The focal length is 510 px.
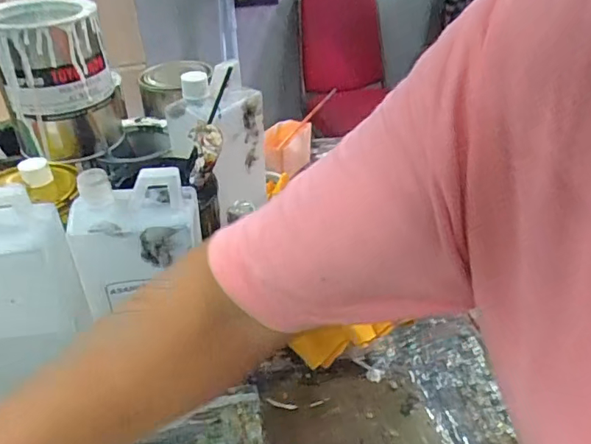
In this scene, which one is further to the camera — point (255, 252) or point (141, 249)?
point (141, 249)

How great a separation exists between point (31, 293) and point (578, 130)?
0.373 metres

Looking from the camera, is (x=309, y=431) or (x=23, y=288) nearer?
(x=23, y=288)

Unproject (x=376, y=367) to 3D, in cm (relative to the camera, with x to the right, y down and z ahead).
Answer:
(8.2, 14.7, 51.4)

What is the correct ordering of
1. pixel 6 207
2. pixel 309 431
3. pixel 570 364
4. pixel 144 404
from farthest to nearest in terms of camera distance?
pixel 309 431 > pixel 6 207 > pixel 144 404 > pixel 570 364

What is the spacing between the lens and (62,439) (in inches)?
10.91

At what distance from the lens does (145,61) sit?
2.079 meters

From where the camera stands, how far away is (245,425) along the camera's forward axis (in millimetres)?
406

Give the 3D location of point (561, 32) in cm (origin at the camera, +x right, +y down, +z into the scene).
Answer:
(10.1, -7.2, 19.3)

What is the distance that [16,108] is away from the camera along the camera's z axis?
1.606ft

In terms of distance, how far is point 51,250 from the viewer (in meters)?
0.370

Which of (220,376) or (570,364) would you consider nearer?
(570,364)

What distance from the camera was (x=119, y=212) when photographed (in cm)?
38.4

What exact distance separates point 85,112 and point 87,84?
28 mm

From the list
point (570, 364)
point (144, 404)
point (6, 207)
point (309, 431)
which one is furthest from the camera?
point (309, 431)

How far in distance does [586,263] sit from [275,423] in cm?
33.4

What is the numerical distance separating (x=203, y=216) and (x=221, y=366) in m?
0.191

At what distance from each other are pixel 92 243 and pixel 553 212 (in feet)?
1.009

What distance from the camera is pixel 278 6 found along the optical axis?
2.156 metres

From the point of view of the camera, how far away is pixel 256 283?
30.0 centimetres

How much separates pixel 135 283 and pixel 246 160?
0.735 feet

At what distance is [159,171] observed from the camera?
383 mm

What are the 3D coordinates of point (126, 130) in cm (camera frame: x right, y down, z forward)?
(-20.6, -11.1, 61.4)
